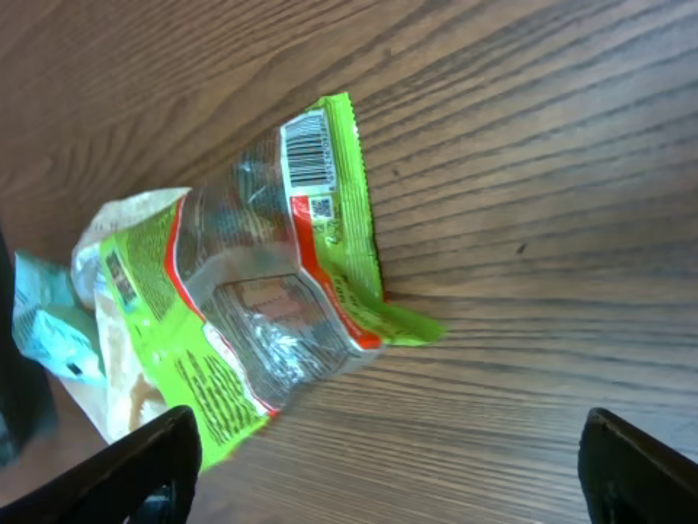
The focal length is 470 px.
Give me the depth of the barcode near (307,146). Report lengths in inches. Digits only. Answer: 8.4
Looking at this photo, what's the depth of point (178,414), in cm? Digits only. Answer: 9.2
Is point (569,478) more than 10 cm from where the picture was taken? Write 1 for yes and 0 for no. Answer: 1
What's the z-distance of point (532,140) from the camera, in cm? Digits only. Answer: 17.3
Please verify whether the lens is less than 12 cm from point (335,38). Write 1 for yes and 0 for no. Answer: 0
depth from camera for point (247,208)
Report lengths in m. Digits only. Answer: 0.212
